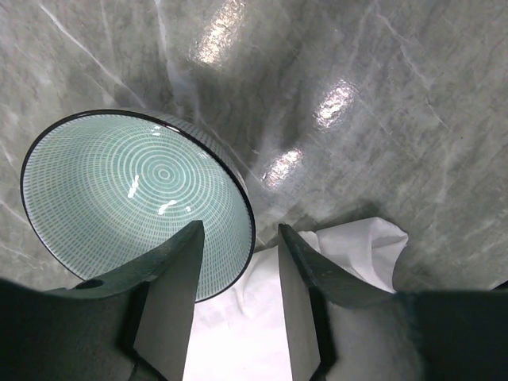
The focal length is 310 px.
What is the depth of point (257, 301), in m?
0.214
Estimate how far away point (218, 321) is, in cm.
23.2
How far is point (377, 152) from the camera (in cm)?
17.9
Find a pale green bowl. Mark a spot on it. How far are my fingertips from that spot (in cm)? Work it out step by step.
Where the fingertips would meet: pixel (240, 229), depth ≈ 14.9 cm
Pale green bowl: pixel (115, 180), depth ≈ 17.6 cm
Forward = object depth − fingertip depth = 17.6 − 14.9 = 2.7 cm
Right of the fingertips ≈ -7.2 cm
Down from the fingertips ≈ -2.4 cm
Straight-line distance = √(forward² + right² + down²) = √(2.7² + (-7.2)² + (-2.4)²) = 8.1 cm
